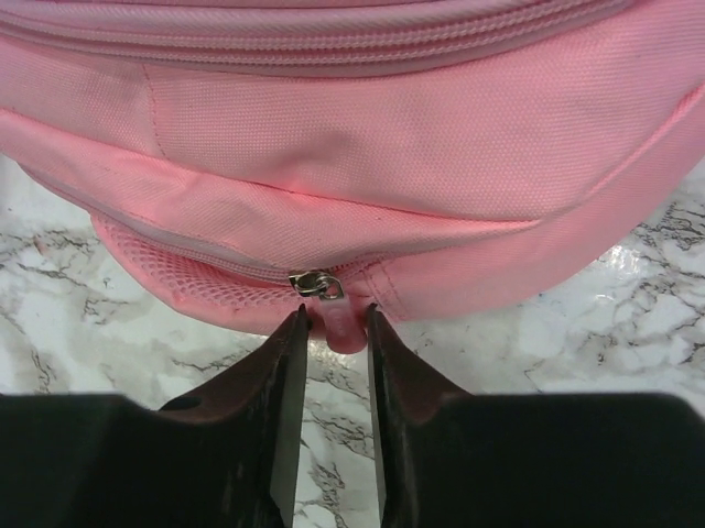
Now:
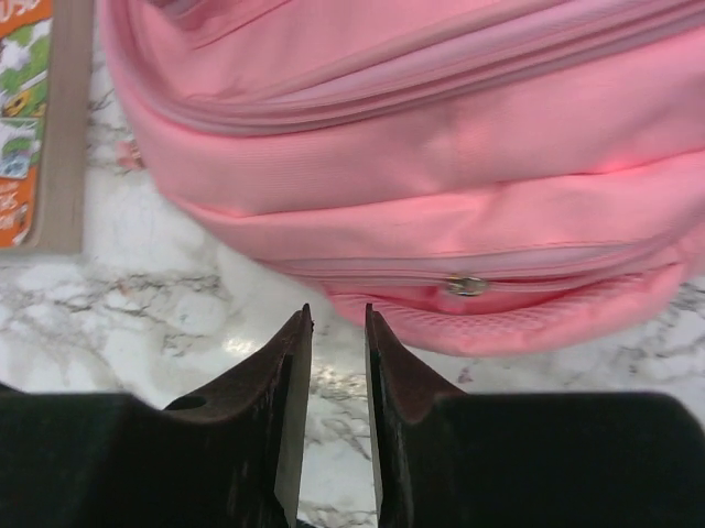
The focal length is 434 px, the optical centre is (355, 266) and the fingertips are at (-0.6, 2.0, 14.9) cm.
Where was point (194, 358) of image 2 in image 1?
[117, 326]
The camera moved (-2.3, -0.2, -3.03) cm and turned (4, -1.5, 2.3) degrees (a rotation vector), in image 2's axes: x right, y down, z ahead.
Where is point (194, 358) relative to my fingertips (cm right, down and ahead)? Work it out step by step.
Match in image 1: (117, 326)
Lens distortion: small
Corrected for the turn = (117, 326) rotated by (-4, 1.5, -2.3) degrees = (132, 365)
Parallax in x = 132 - 194 = -62 px
Pixels from centre = 132 - 355 = -223 px
Depth = (focal length * move right - pixels from centre * move ahead) / parallax = (434 * (-2.3) - (-223) * (-3.03)) / (-62) = (-998.2 - 675.69) / (-62) = -1673.89 / (-62) = 27.0 cm
Right of the camera = (x - centre x) * depth / focal length = (194 - 355) * 27.0 / 434 = -10.0 cm
Down from the camera = (y - centre y) * depth / focal length = (358 - 266) * 27.0 / 434 = 5.7 cm
From the fingertips = (right, down, depth) - fingertips = (-10.0, 5.7, 27.0) - (-0.6, 2.0, 14.9) = (-9.4, 3.7, 12.1) cm
Between the fingers? no
